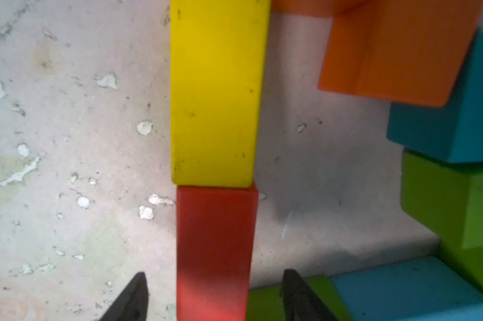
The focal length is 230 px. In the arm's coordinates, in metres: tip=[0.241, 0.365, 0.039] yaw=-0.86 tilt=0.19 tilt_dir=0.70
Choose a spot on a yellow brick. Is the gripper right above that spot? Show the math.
Yellow brick: at (217, 80)
Spot straight below the gripper: (209, 277)
Gap right in the picture ≈ 0.002 m
Gap up in the picture ≈ 0.074 m
Picture right, in the arm's axes = (cos(yaw), sin(yaw)) = (cos(-0.86), sin(-0.86)) = (0.652, -0.758)
Picture up, in the arm's axes = (-sin(yaw), cos(yaw)) = (0.758, 0.652)
Move = gap right × picture right + gap up × picture up = 0.002 × (0.652, -0.758) + 0.074 × (0.758, 0.652) = (0.057, 0.047) m
Target = tip + move = (0.241, 0.365) + (0.057, 0.047) = (0.298, 0.412) m
Length of the move = √(0.057² + 0.047²) = 0.074 m
Lined up (within 0.02 m)? 0.074 ≥ 0.02, so no
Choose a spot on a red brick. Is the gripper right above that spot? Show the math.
Red brick: at (214, 256)
Spot straight below the gripper: (209, 277)
Gap right in the picture ≈ 0.001 m
Gap up in the picture ≈ 0.014 m
Picture right, in the arm's axes = (cos(yaw), sin(yaw)) = (cos(-0.86), sin(-0.86)) = (0.652, -0.758)
Picture up, in the arm's axes = (-sin(yaw), cos(yaw)) = (0.758, 0.652)
Move = gap right × picture right + gap up × picture up = 0.001 × (0.652, -0.758) + 0.014 × (0.758, 0.652) = (0.011, 0.008) m
Target = tip + move = (0.241, 0.365) + (0.011, 0.008) = (0.252, 0.373) m
Length of the move = √(0.011² + 0.008²) = 0.014 m
Lined up (within 0.02 m)? 0.014 < 0.02, so yes
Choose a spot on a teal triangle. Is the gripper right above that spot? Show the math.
Teal triangle: at (462, 116)
Spot straight below the gripper: (209, 277)
Gap right in the picture ≈ 0.080 m
Gap up in the picture ≈ 0.065 m
Picture right, in the arm's axes = (cos(yaw), sin(yaw)) = (cos(-0.86), sin(-0.86)) = (0.652, -0.758)
Picture up, in the arm's axes = (-sin(yaw), cos(yaw)) = (0.758, 0.652)
Move = gap right × picture right + gap up × picture up = 0.080 × (0.652, -0.758) + 0.065 × (0.758, 0.652) = (0.101, -0.018) m
Target = tip + move = (0.241, 0.365) + (0.101, -0.018) = (0.342, 0.347) m
Length of the move = √(0.101² + (-0.018)²) = 0.103 m
Lined up (within 0.02 m)? 0.103 ≥ 0.02, so no
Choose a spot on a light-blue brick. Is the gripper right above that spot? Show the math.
Light-blue brick: at (409, 298)
Spot straight below the gripper: (209, 277)
Gap right in the picture ≈ 0.093 m
Gap up in the picture ≈ -0.017 m
Picture right, in the arm's axes = (cos(yaw), sin(yaw)) = (cos(-0.86), sin(-0.86)) = (0.652, -0.758)
Picture up, in the arm's axes = (-sin(yaw), cos(yaw)) = (0.758, 0.652)
Move = gap right × picture right + gap up × picture up = 0.093 × (0.652, -0.758) + (-0.017) × (0.758, 0.652) = (0.048, -0.082) m
Target = tip + move = (0.241, 0.365) + (0.048, -0.082) = (0.289, 0.283) m
Length of the move = √(0.048² + (-0.082)²) = 0.095 m
Lined up (within 0.02 m)? 0.095 ≥ 0.02, so no
